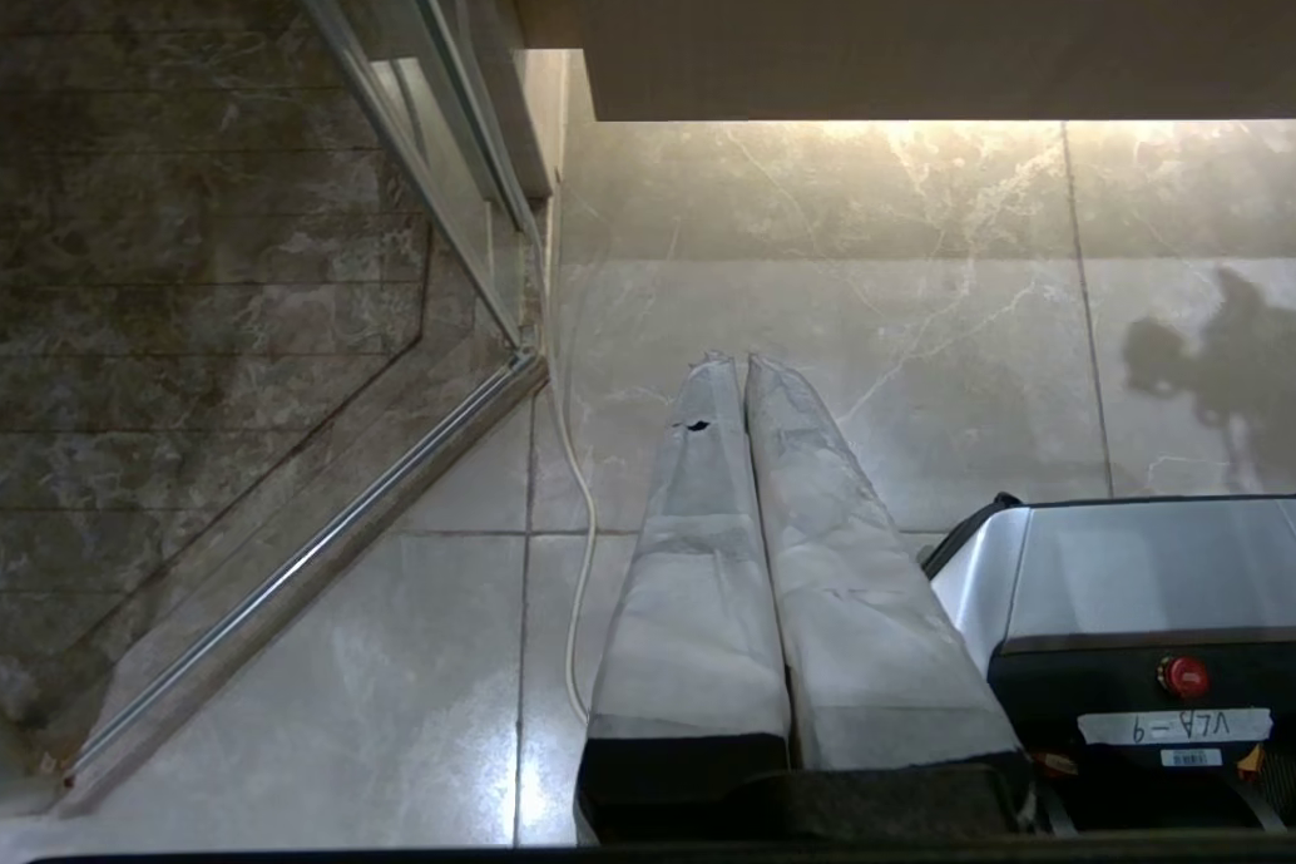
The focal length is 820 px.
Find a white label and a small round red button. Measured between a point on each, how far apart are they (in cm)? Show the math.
White label: at (1154, 727), depth ≈ 54.0 cm
Small round red button: at (1183, 674), depth ≈ 53.6 cm
Offset across the image ≈ 4.1 cm
Depth offset = 54.0 - 53.6 = 0.4 cm
Distance = sqrt(offset across the image^2 + depth offset^2) = sqrt(4.1^2 + 0.4^2) = 4.1 cm
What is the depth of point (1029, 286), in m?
0.868
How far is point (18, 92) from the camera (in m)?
0.915
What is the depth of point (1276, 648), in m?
0.537
